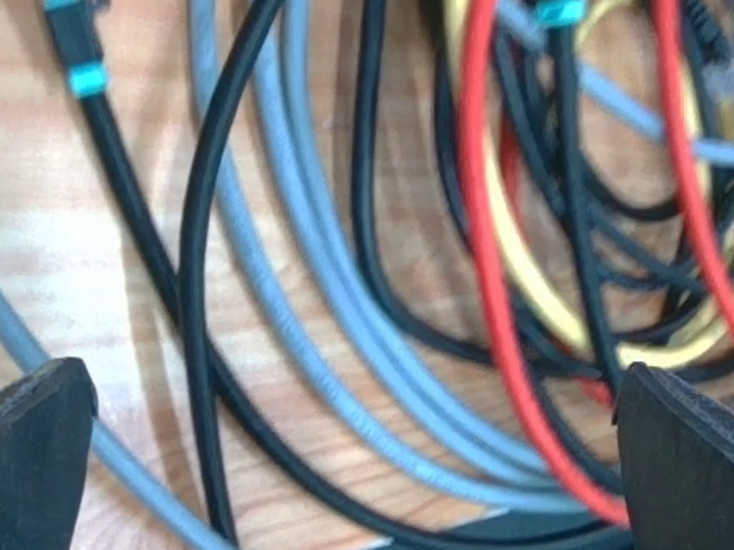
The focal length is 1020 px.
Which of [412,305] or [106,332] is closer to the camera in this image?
[106,332]

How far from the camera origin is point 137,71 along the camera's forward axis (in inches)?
9.75

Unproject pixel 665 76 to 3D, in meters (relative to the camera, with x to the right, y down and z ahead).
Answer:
(0.081, -0.054, 0.276)

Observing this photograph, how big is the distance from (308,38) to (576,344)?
0.360 ft

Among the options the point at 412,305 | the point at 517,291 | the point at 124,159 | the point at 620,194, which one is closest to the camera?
the point at 124,159

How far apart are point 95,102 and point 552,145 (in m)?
0.12

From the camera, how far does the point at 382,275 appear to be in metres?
0.28

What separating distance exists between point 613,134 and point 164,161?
0.534 ft

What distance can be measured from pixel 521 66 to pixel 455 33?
0.03 meters

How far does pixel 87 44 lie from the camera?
227 mm

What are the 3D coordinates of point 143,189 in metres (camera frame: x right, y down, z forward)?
(-0.054, -0.021, 0.248)

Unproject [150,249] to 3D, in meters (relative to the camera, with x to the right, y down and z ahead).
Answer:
(-0.051, -0.006, 0.241)

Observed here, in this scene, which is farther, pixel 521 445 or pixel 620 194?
pixel 620 194

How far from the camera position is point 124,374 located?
244 millimetres

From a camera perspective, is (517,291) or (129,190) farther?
(517,291)

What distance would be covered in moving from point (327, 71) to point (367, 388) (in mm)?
88

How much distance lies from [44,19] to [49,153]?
31 millimetres

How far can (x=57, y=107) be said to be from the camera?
0.24 meters

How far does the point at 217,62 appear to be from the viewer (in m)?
0.26

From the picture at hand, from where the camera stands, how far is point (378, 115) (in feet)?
0.94

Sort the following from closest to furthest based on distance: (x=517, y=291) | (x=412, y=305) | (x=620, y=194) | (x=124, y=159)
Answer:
(x=124, y=159)
(x=517, y=291)
(x=412, y=305)
(x=620, y=194)

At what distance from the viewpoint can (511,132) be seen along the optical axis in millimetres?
283

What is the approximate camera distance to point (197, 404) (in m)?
0.24
